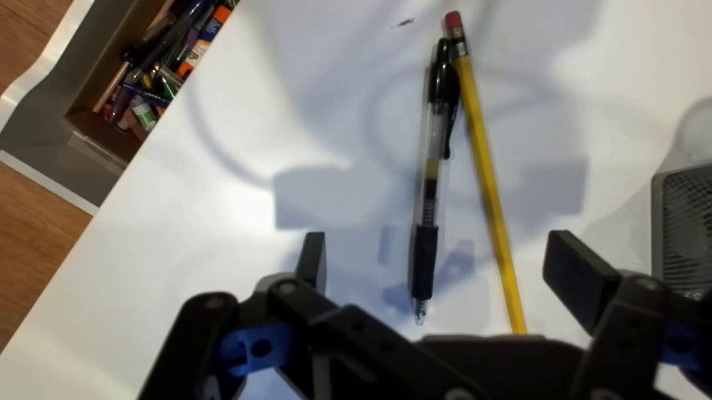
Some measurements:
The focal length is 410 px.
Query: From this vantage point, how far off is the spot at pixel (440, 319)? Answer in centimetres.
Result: 23
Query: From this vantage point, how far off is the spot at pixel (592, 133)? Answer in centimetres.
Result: 21
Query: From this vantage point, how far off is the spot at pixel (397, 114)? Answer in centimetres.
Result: 20
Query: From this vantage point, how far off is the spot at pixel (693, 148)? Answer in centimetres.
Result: 22
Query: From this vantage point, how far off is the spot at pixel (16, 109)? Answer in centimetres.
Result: 43
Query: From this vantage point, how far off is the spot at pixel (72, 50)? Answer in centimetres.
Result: 44
